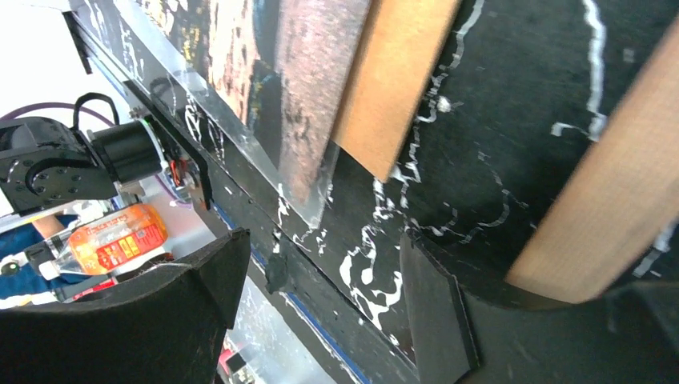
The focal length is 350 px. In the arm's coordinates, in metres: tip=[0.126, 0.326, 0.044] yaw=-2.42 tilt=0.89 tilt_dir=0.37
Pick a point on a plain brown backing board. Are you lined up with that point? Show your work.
Plain brown backing board: pixel (406, 30)
Spot straight below the gripper: (370, 208)
Gap right in the picture ≈ 0.015 m
Gap up in the picture ≈ 0.080 m
Picture right, in the arm's axes = (cos(yaw), sin(yaw)) = (cos(-2.42), sin(-2.42)) = (-0.751, -0.661)
Picture up, in the arm's axes = (-sin(yaw), cos(yaw)) = (0.661, -0.751)
Move = gap right × picture right + gap up × picture up = 0.015 × (-0.751, -0.661) + 0.080 × (0.661, -0.751) = (0.042, -0.070) m
Goal = tip + move = (0.126, 0.326) + (0.042, -0.070) = (0.168, 0.256) m
Distance to move = √(0.042² + (-0.070)²) = 0.082 m
Lined up (within 0.02 m)? 0.082 ≥ 0.02, so no
